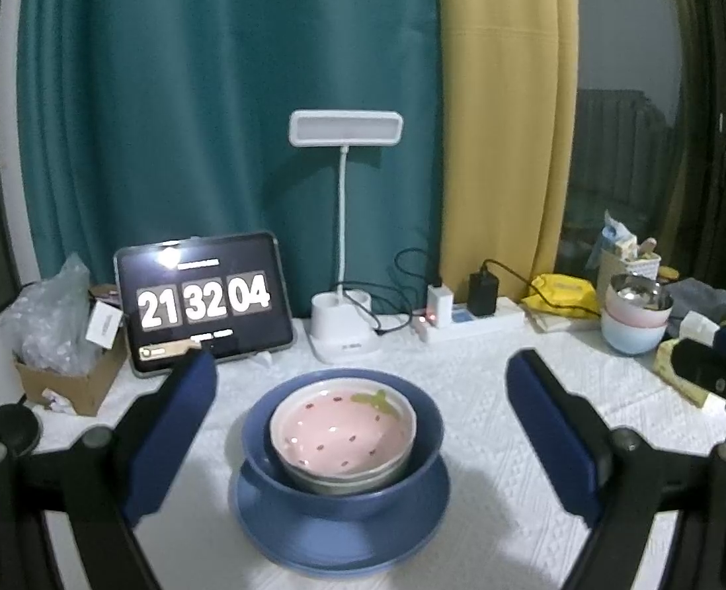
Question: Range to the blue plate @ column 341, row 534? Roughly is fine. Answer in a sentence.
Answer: The distance from the camera to the blue plate @ column 341, row 534 is 32 cm.

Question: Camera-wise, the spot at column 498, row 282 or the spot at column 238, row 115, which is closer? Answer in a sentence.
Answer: Between the spot at column 498, row 282 and the spot at column 238, row 115, the lens is nearest to the spot at column 238, row 115.

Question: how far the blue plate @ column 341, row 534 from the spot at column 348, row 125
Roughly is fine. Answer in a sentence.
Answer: The real-world distance between the blue plate @ column 341, row 534 and the spot at column 348, row 125 is approximately 47 cm.

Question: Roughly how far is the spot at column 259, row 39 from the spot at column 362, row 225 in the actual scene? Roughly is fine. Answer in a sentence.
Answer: Going straight from the spot at column 259, row 39 to the spot at column 362, row 225 covers 33 cm.

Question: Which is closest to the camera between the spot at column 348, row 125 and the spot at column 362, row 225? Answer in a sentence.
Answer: Looking at the spot at column 348, row 125 and the spot at column 362, row 225, the camera sits closer to the spot at column 348, row 125.

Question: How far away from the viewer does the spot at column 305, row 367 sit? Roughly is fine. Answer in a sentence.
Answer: Measured from the camera, the spot at column 305, row 367 is 58 cm away.

